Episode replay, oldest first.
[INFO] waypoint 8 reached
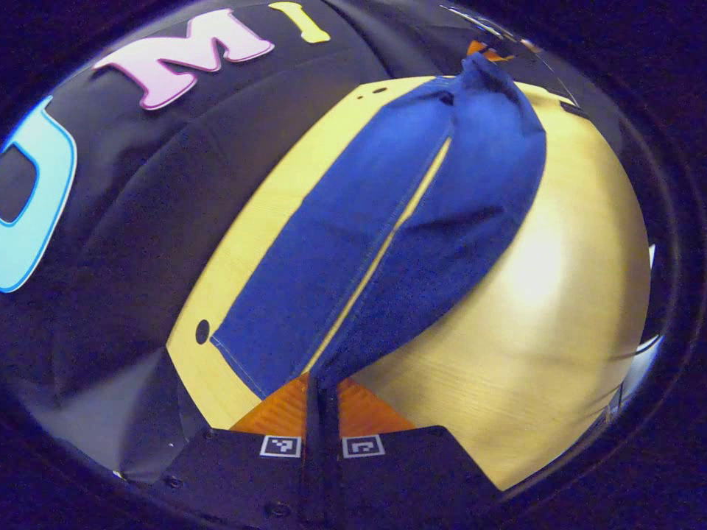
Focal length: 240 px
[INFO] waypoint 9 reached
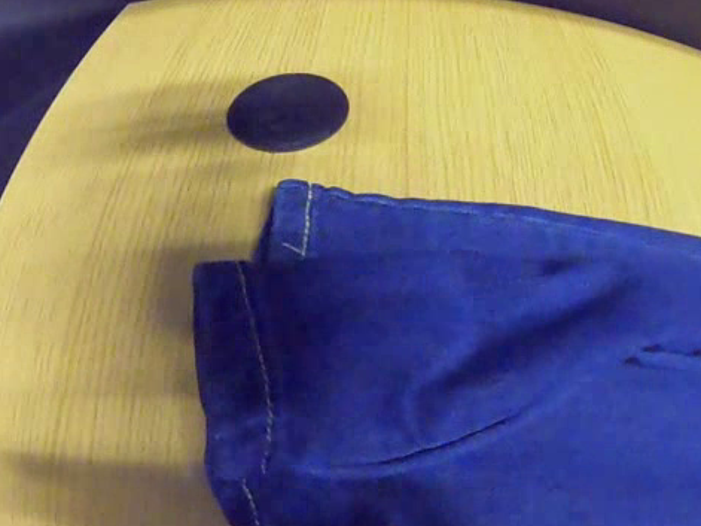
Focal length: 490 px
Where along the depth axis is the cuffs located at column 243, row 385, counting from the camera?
Around 5.8 inches.
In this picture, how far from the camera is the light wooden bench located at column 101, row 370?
Around 6.5 inches.
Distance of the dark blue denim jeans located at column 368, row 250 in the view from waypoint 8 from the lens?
Around 10.9 inches.
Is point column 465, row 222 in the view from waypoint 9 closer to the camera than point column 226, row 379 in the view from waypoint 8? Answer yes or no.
Yes.
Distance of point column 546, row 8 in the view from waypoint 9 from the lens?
Around 10.2 inches.
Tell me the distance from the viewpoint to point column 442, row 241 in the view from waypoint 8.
Around 9.0 inches.
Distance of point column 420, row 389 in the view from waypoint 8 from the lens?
Around 7.1 inches.
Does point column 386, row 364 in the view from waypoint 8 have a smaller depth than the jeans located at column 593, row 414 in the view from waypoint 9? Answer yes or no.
No.
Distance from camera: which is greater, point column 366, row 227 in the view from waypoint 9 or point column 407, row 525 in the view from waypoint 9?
Point column 366, row 227 in the view from waypoint 9.
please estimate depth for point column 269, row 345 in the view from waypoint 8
Around 10.6 inches.
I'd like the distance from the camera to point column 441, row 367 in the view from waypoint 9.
Around 5.8 inches.
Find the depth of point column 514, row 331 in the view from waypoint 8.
Around 6.7 inches.
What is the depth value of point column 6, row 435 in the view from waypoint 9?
Around 5.9 inches.
